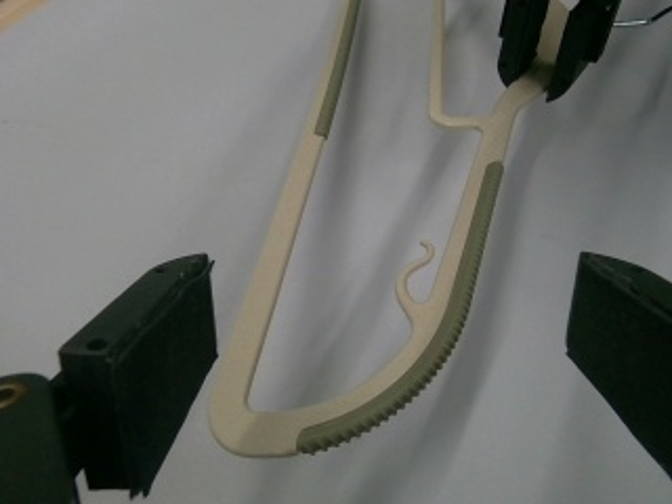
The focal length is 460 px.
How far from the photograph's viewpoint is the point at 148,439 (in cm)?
7.2

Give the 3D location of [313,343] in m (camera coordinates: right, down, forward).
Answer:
(-0.009, 0.038, 0.188)

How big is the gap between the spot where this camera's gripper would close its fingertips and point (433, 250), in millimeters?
95

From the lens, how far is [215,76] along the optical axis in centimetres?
29.7

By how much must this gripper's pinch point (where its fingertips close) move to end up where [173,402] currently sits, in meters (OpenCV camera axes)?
(-0.040, 0.019, -0.033)

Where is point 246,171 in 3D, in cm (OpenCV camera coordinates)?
(-4.8, -4.4, 24.7)

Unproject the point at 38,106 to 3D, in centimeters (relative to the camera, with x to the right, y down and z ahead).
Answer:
(-19.5, -9.6, 30.1)

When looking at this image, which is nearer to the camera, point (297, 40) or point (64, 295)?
point (64, 295)

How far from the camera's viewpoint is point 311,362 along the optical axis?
18.4 centimetres

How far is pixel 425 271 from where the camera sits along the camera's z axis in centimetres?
20.1

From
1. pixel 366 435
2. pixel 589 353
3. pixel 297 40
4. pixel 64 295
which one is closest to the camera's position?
pixel 589 353

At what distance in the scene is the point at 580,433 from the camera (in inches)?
6.22

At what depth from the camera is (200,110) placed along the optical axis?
280 millimetres

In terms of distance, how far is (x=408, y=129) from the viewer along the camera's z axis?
0.25m

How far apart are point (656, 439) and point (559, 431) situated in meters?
0.10

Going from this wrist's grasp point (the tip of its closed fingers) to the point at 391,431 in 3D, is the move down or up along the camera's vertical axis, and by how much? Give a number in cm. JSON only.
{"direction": "down", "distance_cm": 5.8}

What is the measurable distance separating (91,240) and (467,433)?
0.652ft

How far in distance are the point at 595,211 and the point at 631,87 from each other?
94mm

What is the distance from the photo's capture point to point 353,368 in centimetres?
18.1

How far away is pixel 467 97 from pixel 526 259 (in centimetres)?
11.0

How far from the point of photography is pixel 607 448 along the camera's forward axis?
15.5cm

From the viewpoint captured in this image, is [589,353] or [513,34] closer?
[589,353]

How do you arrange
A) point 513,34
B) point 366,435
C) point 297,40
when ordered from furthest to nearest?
point 297,40 > point 513,34 > point 366,435

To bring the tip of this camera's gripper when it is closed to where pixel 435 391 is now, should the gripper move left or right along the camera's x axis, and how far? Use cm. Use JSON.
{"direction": "right", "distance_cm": 2.6}

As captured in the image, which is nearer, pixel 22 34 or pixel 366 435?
pixel 366 435

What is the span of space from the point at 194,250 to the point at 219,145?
71mm

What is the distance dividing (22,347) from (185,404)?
163 mm
